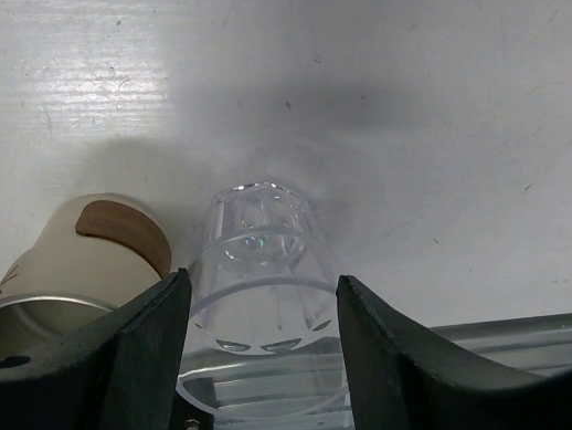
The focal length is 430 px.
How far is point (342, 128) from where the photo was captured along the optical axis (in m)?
0.217

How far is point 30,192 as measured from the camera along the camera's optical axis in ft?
0.701

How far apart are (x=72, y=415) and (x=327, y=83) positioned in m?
0.174

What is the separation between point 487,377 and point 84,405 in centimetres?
6.5

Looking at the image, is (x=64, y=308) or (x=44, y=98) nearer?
(x=44, y=98)

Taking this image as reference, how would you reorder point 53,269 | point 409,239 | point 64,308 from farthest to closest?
point 409,239
point 64,308
point 53,269

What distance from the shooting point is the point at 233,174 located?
0.222 m

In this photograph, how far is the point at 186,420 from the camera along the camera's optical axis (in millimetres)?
313

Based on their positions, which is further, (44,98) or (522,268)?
(522,268)

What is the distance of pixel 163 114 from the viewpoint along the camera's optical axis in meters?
0.202

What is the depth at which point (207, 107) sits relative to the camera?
203 millimetres

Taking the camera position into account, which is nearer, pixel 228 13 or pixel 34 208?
pixel 228 13

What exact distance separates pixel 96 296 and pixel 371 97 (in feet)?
0.493

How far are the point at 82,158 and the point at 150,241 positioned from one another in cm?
5.2

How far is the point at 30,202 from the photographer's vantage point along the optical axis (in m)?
0.216

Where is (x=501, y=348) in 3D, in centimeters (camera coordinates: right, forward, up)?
(16.3, 32.4, -10.1)

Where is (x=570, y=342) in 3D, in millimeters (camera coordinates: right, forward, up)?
(220, 330, -98)

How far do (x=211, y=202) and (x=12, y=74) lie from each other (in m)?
0.105

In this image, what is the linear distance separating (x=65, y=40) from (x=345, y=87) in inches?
4.85

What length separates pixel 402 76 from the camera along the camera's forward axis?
0.207m

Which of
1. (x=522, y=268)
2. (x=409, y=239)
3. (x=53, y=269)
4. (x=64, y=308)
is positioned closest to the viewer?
(x=53, y=269)

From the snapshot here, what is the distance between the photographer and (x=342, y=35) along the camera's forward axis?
7.62 inches

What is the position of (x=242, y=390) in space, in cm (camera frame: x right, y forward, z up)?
(-3.2, 31.4, -13.0)
